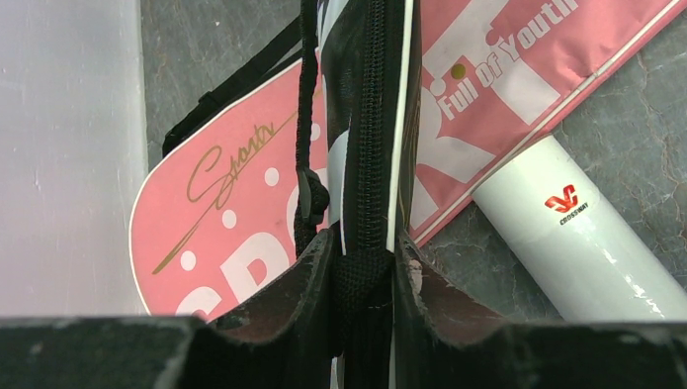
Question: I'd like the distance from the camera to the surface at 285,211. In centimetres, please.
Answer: I'd estimate 40.3 cm.

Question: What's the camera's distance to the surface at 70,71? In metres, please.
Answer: 0.479 m or so.

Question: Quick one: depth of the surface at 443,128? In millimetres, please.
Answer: 322 mm or so.

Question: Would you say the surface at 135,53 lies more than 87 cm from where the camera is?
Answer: No.

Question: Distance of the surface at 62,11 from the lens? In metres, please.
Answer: I'd estimate 0.473 m.

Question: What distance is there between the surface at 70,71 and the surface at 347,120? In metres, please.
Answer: I get 0.463 m.

